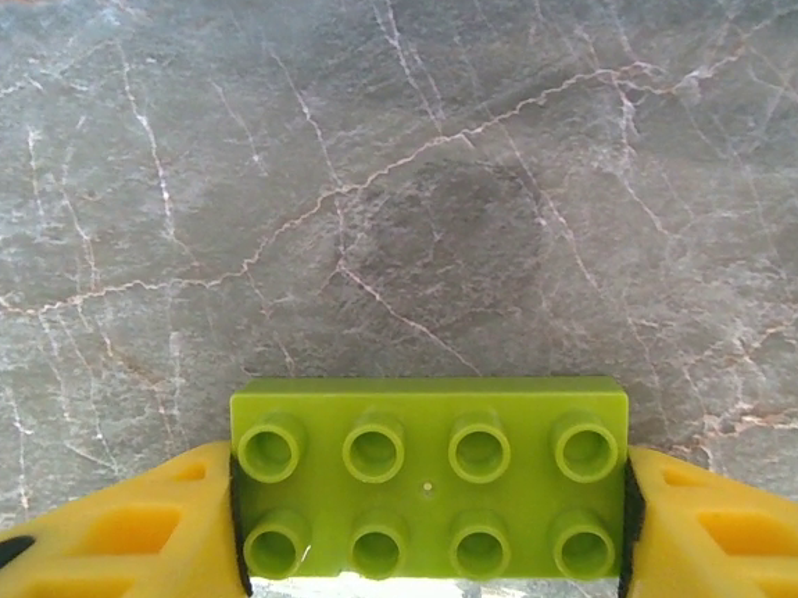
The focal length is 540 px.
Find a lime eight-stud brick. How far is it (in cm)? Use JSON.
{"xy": [479, 479], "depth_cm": 8.1}
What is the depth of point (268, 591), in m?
0.072
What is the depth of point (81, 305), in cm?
9.5
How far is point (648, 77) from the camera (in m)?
0.090
